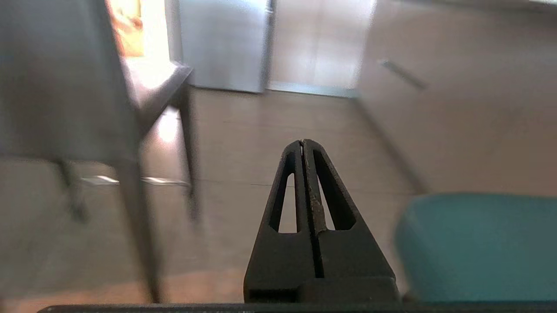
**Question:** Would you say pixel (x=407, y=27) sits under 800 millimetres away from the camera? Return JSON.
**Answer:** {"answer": false}

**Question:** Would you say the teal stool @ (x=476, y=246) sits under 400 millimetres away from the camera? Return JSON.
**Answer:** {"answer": true}

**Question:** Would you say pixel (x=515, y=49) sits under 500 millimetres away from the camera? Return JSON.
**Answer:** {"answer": false}

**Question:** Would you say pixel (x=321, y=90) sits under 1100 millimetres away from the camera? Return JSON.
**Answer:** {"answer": false}

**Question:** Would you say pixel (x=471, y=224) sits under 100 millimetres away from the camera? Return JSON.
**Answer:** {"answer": false}

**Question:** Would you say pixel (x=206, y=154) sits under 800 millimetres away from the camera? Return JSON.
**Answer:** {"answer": false}

